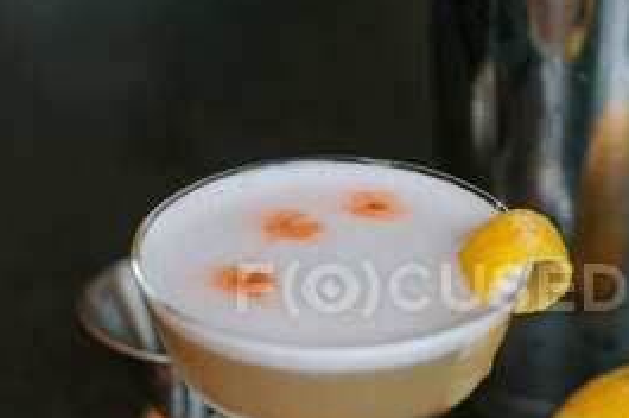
farther-by the point at x=77, y=243 vs the lemon twist garnish at x=516, y=257	24.6 cm
Euclidean distance the lemon twist garnish at x=516, y=257 to the coupe cocktail glass at x=333, y=378	5.4 cm
depth to the point at x=39, y=229	102.3 cm
camera-to-stainless steel cocktail shaker at x=596, y=15 distance	85.5 cm
depth reading for the coupe cocktail glass at x=333, y=378	75.0 cm
depth to the point at x=608, y=176	87.8 cm
depth at the point at x=551, y=100	87.1 cm
